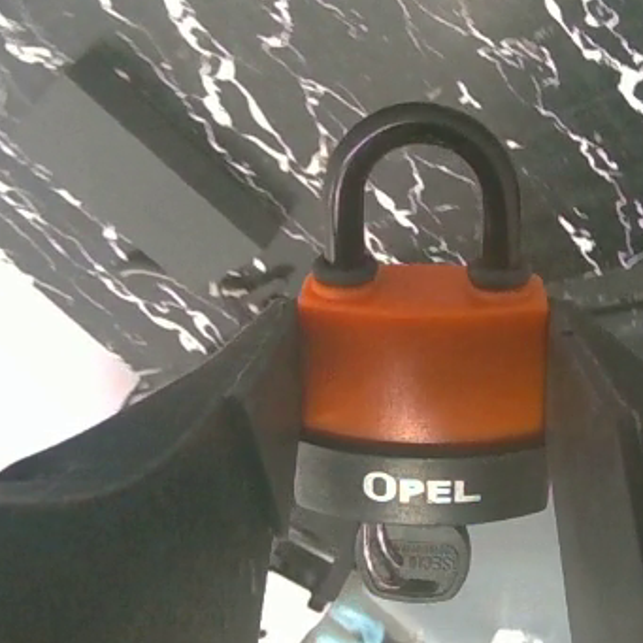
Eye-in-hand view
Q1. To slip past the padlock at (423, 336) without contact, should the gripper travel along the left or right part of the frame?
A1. left

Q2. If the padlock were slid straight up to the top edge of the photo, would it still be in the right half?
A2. yes

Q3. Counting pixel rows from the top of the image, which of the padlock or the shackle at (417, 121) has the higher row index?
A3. the padlock

